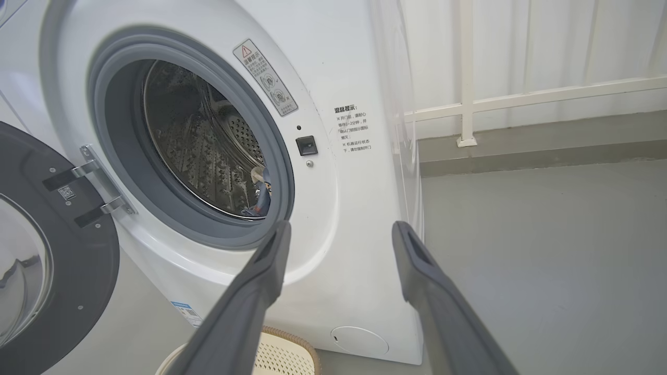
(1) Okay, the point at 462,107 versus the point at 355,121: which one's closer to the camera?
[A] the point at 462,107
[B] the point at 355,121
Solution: B
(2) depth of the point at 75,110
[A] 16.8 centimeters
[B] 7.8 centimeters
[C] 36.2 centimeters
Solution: C
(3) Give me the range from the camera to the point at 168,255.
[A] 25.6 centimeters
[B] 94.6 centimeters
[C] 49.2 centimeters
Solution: C
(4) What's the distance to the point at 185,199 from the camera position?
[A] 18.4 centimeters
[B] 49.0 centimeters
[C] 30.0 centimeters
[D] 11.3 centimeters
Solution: B
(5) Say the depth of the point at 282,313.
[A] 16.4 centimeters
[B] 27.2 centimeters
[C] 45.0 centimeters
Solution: C
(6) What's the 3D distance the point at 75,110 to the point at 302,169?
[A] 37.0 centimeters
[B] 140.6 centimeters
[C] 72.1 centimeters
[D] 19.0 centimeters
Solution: A
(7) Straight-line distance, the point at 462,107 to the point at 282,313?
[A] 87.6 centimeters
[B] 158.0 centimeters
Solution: A
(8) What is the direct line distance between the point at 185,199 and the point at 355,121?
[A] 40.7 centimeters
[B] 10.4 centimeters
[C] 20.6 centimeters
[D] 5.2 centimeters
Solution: A
